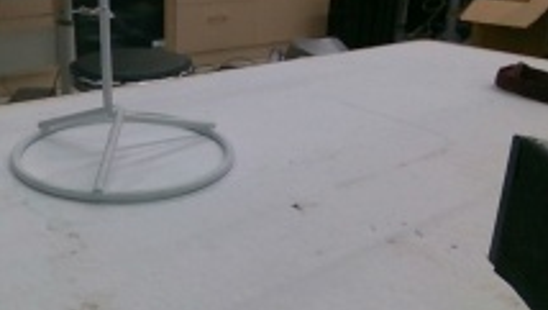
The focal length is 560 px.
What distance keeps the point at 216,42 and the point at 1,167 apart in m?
2.898

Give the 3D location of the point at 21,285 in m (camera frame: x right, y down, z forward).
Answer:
(-0.101, 0.053, 0.212)

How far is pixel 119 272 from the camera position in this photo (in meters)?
0.229

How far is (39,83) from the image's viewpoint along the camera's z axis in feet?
7.835

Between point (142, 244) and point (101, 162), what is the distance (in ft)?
0.294

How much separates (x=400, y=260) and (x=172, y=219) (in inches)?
4.17

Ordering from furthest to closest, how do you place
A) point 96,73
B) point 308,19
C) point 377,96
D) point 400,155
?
1. point 308,19
2. point 96,73
3. point 377,96
4. point 400,155

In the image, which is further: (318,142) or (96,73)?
(96,73)

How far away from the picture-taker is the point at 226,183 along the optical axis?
318 millimetres

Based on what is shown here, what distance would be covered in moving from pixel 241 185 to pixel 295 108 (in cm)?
15.3

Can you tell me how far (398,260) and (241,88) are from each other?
10.81 inches

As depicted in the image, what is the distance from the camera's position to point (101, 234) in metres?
0.255

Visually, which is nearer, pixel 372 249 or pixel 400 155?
pixel 372 249

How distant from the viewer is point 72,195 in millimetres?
281

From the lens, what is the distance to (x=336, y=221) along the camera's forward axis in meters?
0.288

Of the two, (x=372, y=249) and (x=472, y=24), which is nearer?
(x=372, y=249)

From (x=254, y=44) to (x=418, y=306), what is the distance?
316.7cm

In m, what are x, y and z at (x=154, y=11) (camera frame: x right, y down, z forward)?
(-0.630, -0.761, 2.860)

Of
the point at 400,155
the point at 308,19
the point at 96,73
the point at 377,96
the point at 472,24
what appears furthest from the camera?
the point at 308,19

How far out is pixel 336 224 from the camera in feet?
0.938

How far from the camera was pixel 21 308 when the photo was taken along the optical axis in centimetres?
20.0

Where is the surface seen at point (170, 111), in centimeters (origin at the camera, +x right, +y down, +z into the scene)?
(-8.2, -3.4, 43.2)

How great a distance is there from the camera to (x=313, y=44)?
8.426 ft
